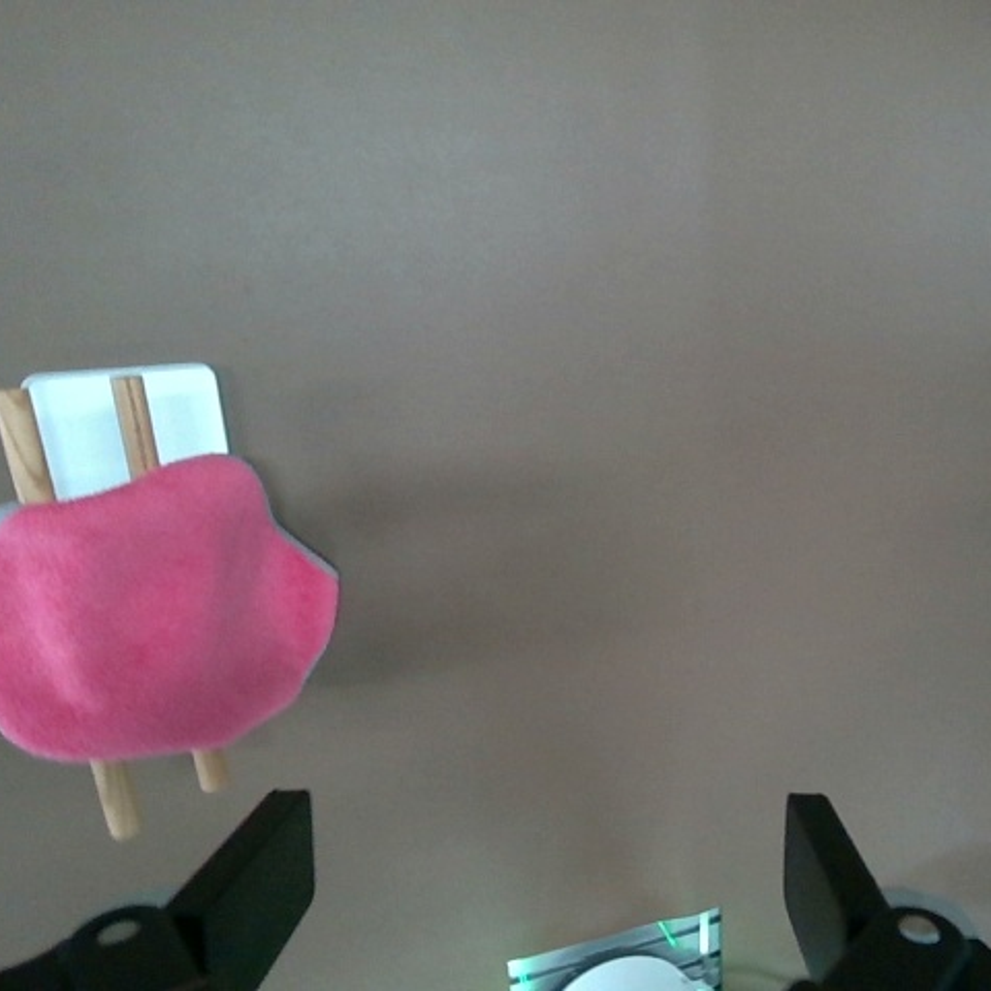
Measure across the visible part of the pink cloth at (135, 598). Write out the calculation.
Real span ≈ 14.3 cm
Endpoints: (107, 492), (177, 751)
Span in the image = sqrt((177 - 107)^2 + (751 - 492)^2) = 268 px
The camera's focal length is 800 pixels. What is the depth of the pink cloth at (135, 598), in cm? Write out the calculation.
Depth = focal length * real span / span in the image = 800 * 14.3 / 268 = 42.7 cm
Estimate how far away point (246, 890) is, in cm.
12.1
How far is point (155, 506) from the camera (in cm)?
40.2
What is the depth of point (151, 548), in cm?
40.0
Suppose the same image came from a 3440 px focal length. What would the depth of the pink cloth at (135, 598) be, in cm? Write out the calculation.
Depth = focal length * real span / span in the image = 3440 * 14.3 / 268 = 183.6 cm
